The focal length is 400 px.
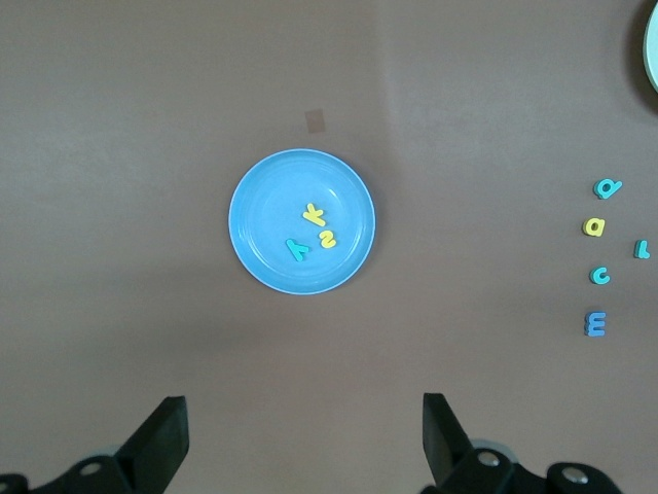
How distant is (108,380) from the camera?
0.598 metres

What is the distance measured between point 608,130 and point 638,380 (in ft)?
1.235

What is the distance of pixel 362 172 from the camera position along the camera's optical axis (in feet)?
1.809

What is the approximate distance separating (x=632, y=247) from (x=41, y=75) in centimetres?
85.5

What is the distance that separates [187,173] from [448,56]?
0.387 meters

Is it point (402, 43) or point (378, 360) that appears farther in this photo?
point (378, 360)

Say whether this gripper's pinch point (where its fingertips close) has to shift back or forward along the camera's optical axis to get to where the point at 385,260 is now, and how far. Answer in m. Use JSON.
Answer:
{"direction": "forward", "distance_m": 0.407}

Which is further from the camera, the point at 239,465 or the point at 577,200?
the point at 239,465

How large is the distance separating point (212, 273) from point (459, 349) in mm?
379

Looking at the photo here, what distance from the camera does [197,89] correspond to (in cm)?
53.3

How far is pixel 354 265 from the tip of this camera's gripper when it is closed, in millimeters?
394

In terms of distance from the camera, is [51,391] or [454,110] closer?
[454,110]

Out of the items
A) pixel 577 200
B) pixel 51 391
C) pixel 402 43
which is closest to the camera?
pixel 402 43

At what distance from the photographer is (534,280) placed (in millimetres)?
576

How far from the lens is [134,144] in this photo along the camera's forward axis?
0.544m

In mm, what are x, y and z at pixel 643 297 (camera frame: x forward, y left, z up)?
(580, -457, -68)

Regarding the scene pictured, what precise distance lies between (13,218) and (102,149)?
164 mm

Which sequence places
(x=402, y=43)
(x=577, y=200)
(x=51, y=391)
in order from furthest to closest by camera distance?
1. (x=51, y=391)
2. (x=577, y=200)
3. (x=402, y=43)

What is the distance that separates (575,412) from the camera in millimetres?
608

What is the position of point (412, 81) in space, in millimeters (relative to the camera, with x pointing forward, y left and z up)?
(532, -108, 227)

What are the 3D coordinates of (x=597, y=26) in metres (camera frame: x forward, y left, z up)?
(0.522, -0.350, 0.297)

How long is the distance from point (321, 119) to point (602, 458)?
0.672 metres

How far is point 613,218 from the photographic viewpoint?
562 mm

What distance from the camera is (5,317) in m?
0.582

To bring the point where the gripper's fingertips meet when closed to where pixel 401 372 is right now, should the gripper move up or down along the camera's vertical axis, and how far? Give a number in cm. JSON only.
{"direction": "down", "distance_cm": 11.8}

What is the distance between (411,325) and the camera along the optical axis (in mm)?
586

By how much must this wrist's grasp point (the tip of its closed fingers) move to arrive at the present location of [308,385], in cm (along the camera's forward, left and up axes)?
(43.6, 2.5, -14.0)
